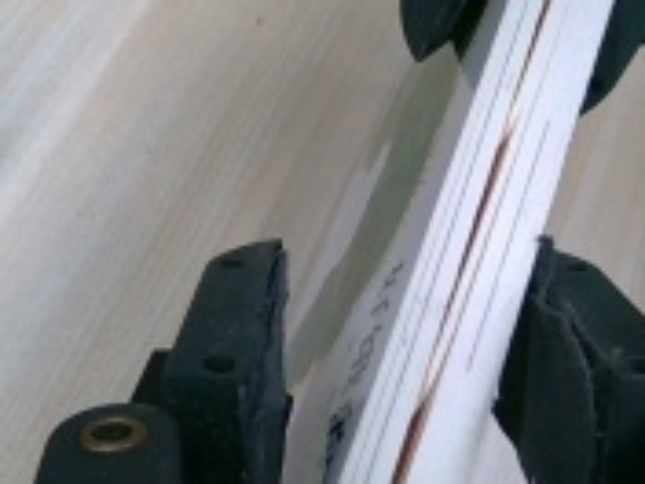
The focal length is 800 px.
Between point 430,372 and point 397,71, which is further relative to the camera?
point 397,71

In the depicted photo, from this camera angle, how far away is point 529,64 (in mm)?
95

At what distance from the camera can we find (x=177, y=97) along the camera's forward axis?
0.242 metres

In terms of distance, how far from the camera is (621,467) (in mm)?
69

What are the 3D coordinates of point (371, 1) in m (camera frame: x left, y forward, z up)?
(-0.017, 0.273, 0.082)

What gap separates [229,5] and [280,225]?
0.081 metres

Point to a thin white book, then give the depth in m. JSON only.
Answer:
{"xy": [452, 287], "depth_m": 0.084}

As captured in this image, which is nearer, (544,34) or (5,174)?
(544,34)

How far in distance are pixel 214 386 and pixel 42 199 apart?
166mm

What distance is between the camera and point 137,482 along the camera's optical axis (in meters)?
0.061

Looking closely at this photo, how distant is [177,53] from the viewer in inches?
9.82

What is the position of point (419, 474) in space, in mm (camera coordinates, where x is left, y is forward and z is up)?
(-9, 76, -23)

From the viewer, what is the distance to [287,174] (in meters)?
0.237

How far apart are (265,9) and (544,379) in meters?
0.208

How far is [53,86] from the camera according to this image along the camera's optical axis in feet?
0.776

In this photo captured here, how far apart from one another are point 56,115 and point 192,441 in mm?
182

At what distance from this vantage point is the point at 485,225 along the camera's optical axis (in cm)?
8.7
